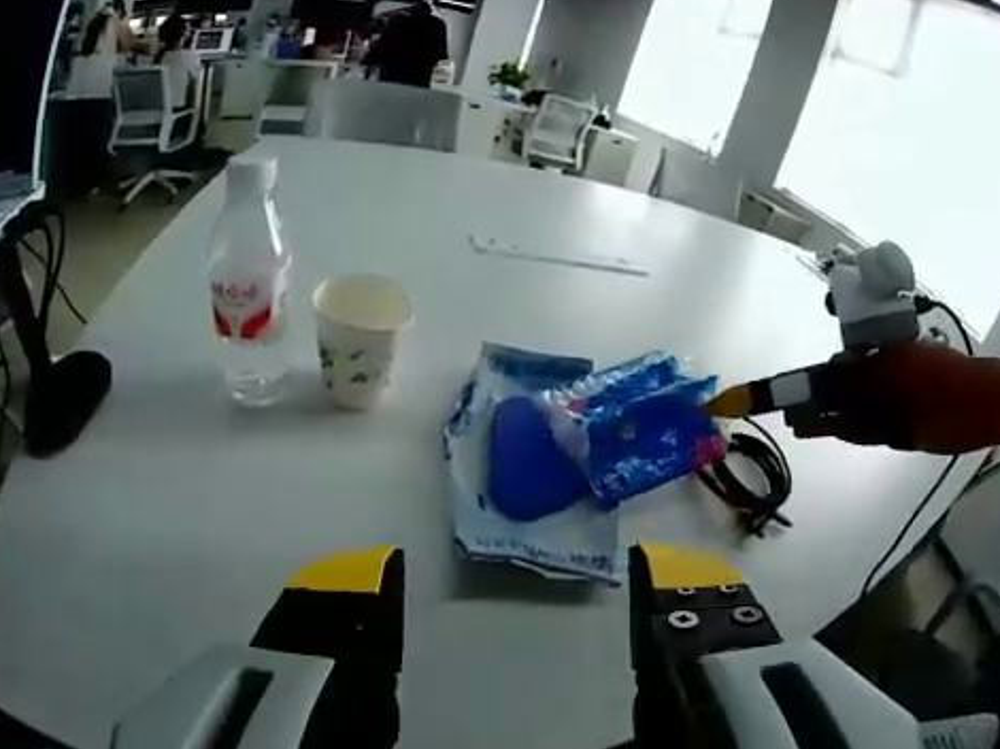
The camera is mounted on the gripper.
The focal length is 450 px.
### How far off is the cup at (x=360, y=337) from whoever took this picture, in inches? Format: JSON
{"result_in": 10.8}

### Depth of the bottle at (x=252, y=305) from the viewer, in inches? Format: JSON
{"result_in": 9.4}

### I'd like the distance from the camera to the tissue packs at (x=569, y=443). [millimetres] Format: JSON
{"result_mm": 320}

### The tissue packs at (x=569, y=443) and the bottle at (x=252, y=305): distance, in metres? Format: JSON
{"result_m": 0.234}

